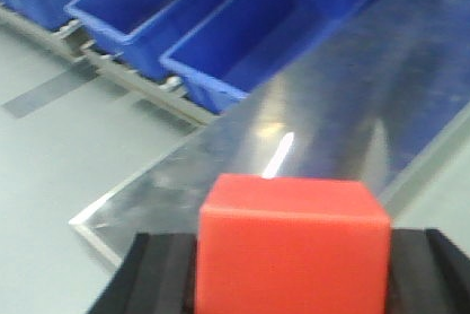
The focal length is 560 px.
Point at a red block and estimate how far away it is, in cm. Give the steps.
Location: (292, 312)
Edges: (195, 282), (385, 293)
Apparent size = sqrt((385 - 195)^2 + (293 - 282)^2) = 190 px
Real size: about 3.4 cm
Depth = focal length * real size / apparent size = 560 * 3.4 / 190 = 10.0 cm
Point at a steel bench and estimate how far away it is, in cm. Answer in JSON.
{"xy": [377, 103], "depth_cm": 45.0}
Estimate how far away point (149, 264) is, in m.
0.101
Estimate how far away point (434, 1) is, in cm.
55.5
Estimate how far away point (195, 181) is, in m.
0.409
